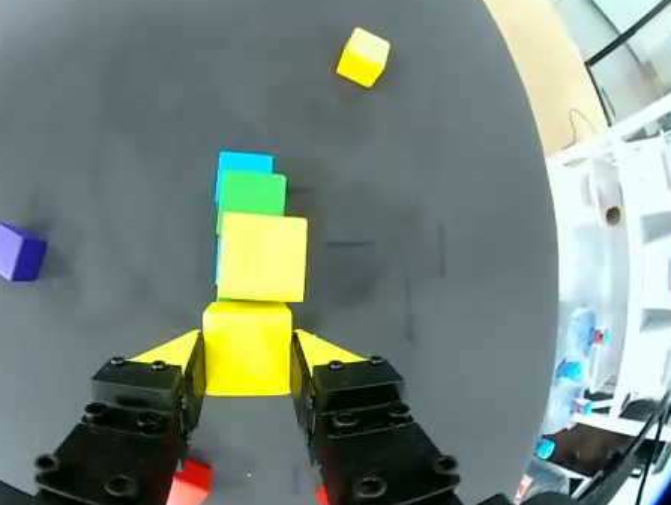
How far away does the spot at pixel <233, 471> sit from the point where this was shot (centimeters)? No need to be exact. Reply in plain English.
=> In camera coordinates, the spot at pixel <233, 471> has a depth of 18 centimeters.
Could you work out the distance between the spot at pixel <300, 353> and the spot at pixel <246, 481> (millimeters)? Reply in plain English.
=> The straight-line distance between the spot at pixel <300, 353> and the spot at pixel <246, 481> is 168 millimeters.
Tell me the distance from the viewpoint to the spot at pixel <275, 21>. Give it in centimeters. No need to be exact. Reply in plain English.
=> From the lens, the spot at pixel <275, 21> is about 21 centimeters away.
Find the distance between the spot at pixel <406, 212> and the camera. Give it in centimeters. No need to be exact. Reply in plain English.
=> Relative to the camera, the spot at pixel <406, 212> sits at a depth of 23 centimeters.
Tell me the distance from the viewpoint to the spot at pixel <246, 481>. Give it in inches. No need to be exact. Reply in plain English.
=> Relative to the camera, the spot at pixel <246, 481> sits at a depth of 7 inches.
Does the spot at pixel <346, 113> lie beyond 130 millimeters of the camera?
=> Yes
